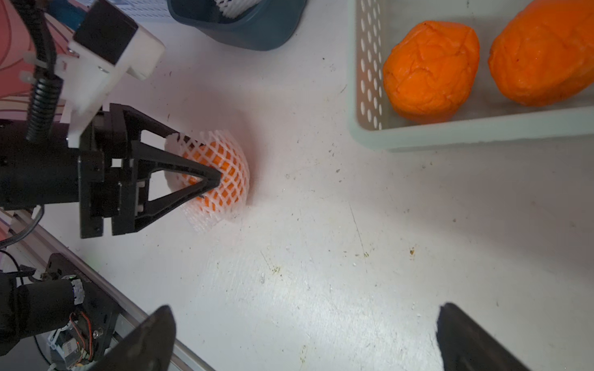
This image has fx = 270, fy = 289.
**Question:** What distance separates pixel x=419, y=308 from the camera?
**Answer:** The camera is 21.8 cm from pixel x=419, y=308.

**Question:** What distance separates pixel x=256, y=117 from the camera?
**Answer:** The camera is 31.7 cm from pixel x=256, y=117.

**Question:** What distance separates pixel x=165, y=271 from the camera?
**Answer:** The camera is 35.7 cm from pixel x=165, y=271.

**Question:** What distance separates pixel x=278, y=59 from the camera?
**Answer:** The camera is 31.1 cm from pixel x=278, y=59.

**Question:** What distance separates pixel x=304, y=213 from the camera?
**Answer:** The camera is 27.4 cm from pixel x=304, y=213.

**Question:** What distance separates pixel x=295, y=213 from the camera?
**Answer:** The camera is 27.9 cm from pixel x=295, y=213.

